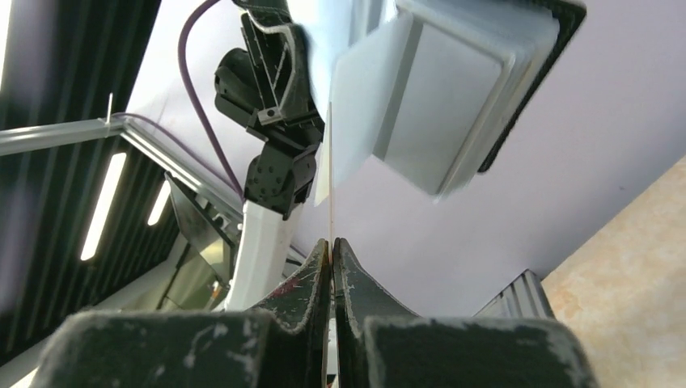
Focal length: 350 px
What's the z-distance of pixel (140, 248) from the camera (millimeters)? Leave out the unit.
3973
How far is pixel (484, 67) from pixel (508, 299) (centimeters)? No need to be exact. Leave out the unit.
65
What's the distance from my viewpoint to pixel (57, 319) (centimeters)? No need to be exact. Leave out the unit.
332
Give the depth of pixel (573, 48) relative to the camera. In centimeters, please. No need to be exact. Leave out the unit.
54
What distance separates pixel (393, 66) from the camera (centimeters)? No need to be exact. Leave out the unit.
16
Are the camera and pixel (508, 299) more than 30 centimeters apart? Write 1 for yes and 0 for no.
1
